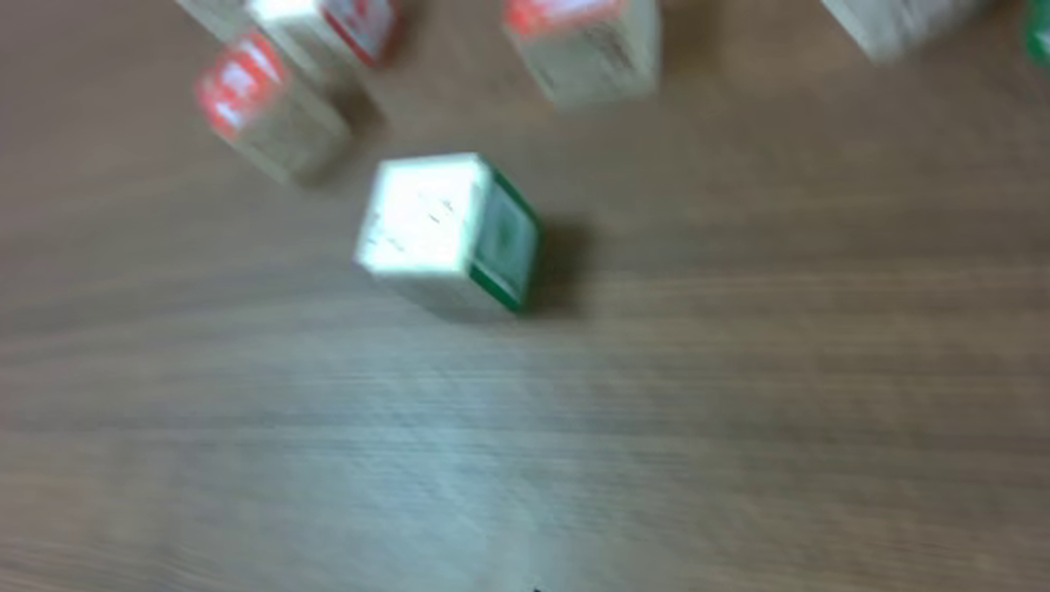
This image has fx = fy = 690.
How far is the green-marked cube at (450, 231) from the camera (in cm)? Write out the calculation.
True size ≈ 4.4 cm
Endpoints: (367, 214), (535, 249)
Size in pixels = √((535 - 367)² + (249 - 214)²) = 172 px
Distance from the camera = focal length × true size / size in pixels = 690 × 4.4 / 172 = 17.7 cm
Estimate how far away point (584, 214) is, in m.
0.184
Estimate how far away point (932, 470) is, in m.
0.133
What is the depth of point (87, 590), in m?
0.225
